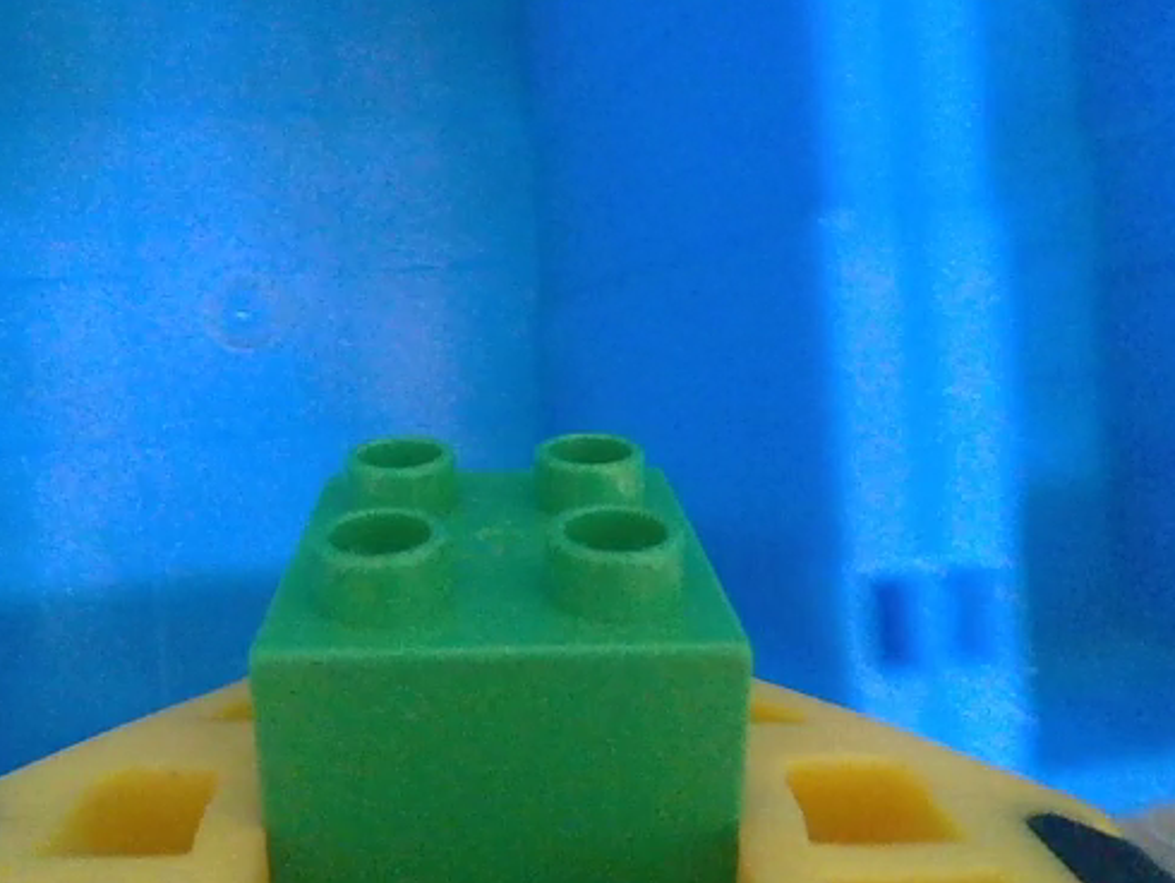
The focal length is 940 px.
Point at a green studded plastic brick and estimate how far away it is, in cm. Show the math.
Position in the image: (502, 668)
Edges: (252, 688), (746, 688)
Size in the image = 746 - 252 = 494 px
Actual size: about 3.1 cm
Distance from the camera = focal length * actual size / size in the image = 940 * 3.1 / 494 = 5.9 cm
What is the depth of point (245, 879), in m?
0.06
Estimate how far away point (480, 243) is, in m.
0.21
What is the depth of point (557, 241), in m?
0.20
